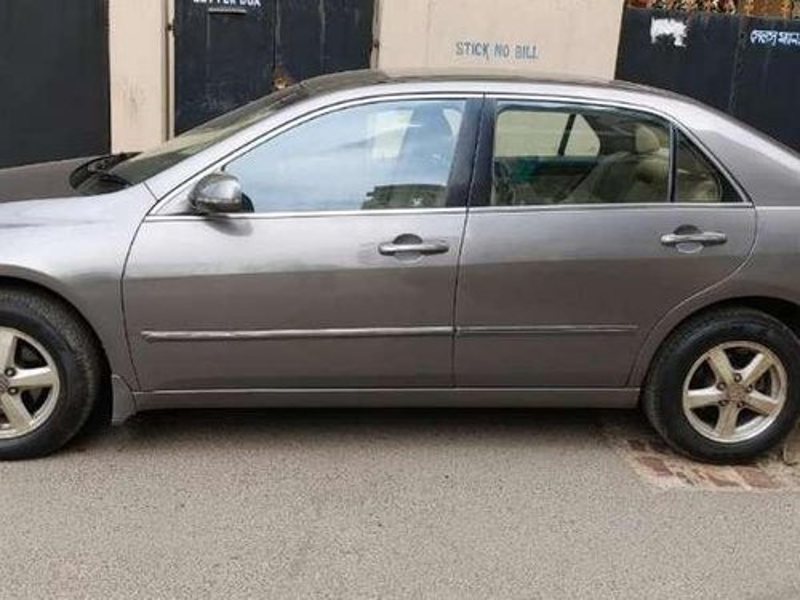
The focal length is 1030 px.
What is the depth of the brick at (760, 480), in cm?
440.2
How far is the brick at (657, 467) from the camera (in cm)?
445.3
